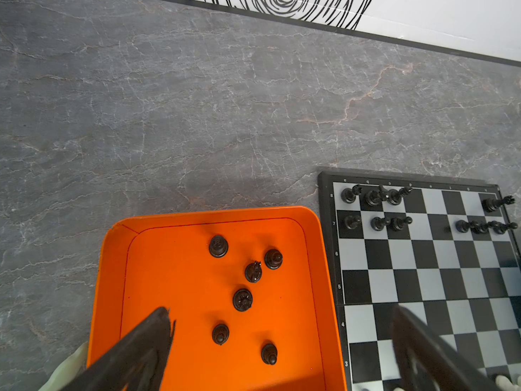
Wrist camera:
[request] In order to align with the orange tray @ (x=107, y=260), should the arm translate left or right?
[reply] Left.
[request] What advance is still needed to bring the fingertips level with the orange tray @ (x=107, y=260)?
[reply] 8.2 cm.
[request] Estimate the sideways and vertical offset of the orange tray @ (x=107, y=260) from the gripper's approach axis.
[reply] 13.6 cm to the left, 4.7 cm down.
